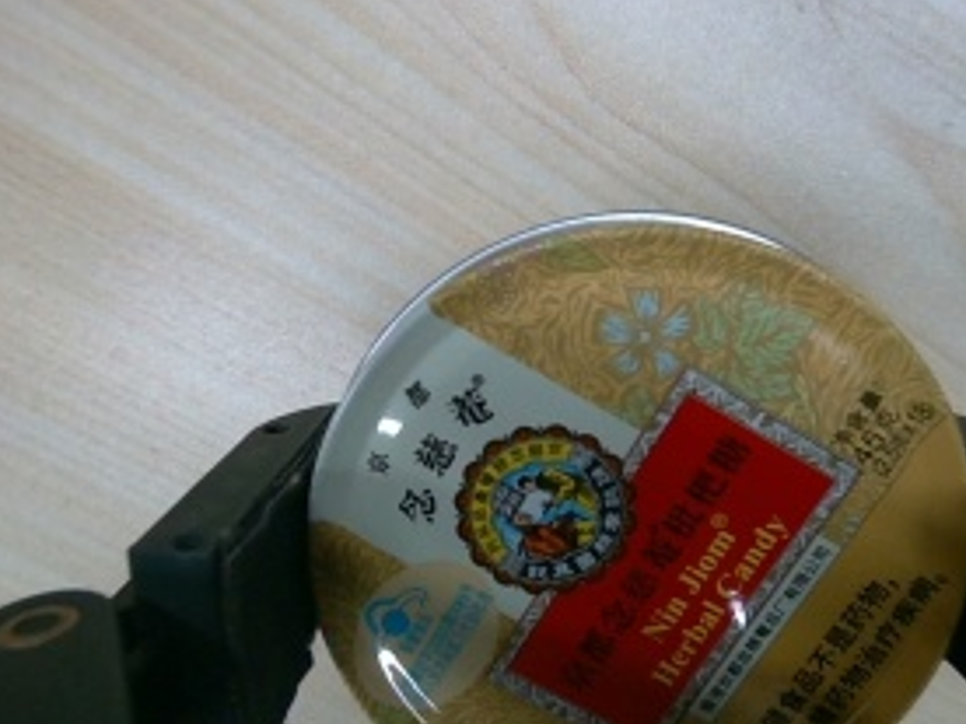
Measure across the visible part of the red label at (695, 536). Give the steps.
Actual size ≈ 3.1 cm
Endpoints: (582, 708), (761, 437)
Size in pixels = √((761 - 582)² + (708 - 437)²) = 325 px
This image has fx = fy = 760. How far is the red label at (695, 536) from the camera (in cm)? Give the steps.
Distance from the camera = focal length · actual size / size in pixels = 760 · 3.1 / 325 = 7.2 cm
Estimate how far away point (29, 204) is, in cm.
12.4
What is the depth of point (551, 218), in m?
0.12
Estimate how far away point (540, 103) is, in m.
0.12
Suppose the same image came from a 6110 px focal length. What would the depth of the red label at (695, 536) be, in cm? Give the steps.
Distance from the camera = focal length · actual size / size in pixels = 6110 · 3.1 / 325 = 58.3 cm
